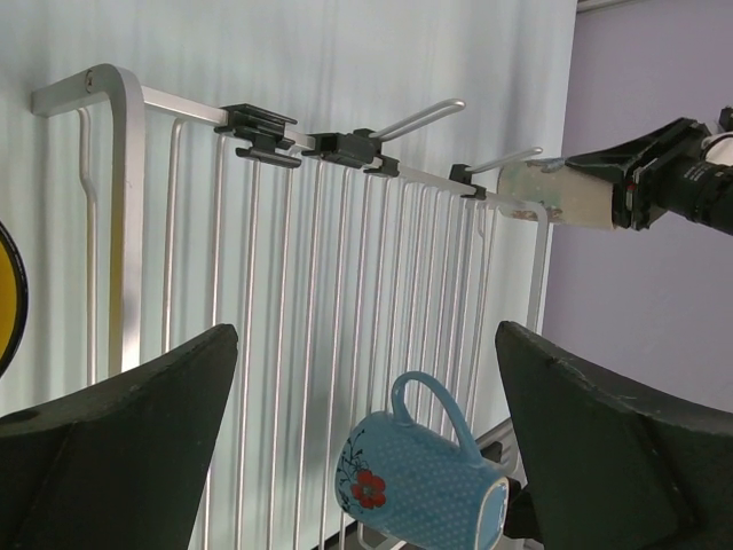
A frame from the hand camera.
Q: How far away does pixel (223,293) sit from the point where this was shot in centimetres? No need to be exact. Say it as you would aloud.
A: Twenty-eight centimetres.
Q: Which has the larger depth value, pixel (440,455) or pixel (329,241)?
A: Pixel (329,241).
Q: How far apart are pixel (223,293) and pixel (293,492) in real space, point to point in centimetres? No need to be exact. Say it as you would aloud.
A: Eighteen centimetres.
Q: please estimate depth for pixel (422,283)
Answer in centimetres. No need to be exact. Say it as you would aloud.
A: Forty-seven centimetres.
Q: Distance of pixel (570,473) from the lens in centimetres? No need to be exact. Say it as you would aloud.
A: Nine centimetres.
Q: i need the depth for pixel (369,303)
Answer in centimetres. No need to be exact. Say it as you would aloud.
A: Forty centimetres.
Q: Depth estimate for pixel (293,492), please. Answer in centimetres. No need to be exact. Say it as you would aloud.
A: Thirty-six centimetres.
